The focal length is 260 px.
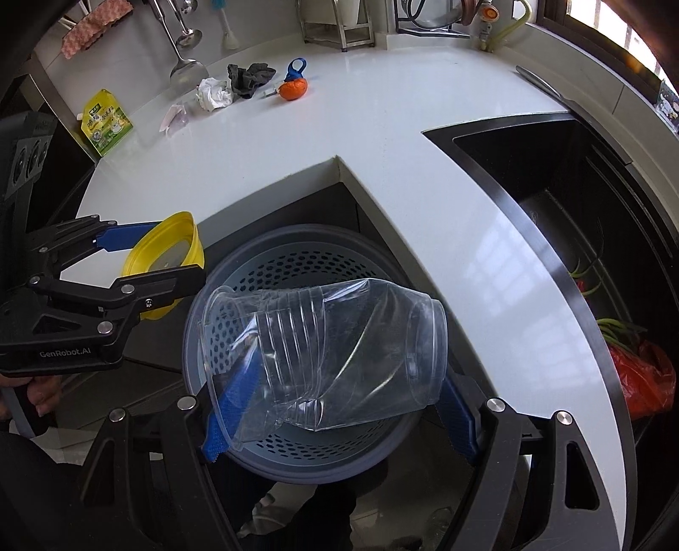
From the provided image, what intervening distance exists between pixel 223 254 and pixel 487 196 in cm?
28.6

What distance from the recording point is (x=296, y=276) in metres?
0.355

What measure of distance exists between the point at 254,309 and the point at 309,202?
0.678ft

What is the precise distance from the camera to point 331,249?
29.3cm

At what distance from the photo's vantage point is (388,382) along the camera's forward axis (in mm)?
86

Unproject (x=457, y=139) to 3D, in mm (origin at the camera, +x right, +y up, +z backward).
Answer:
(124, 160, -225)

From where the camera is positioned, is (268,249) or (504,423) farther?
(268,249)

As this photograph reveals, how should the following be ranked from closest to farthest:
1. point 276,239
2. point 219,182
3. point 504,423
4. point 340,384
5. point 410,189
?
point 504,423 → point 340,384 → point 410,189 → point 219,182 → point 276,239

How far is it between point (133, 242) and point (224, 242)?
12.6 cm

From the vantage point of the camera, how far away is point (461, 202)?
0.189m

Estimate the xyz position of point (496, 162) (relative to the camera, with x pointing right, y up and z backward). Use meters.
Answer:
(0.214, 0.173, -0.281)

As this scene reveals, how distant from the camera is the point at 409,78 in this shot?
29.3 centimetres

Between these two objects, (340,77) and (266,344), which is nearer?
(266,344)

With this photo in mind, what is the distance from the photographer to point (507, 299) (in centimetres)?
15.3

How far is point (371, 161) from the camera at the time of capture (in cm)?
21.8

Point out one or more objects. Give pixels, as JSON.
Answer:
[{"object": "green pouch", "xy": [106, 121]}, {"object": "crumpled clear plastic container", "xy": [323, 352]}, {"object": "red bag", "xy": [641, 377]}]

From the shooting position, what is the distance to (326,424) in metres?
0.087

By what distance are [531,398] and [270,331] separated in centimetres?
16.3
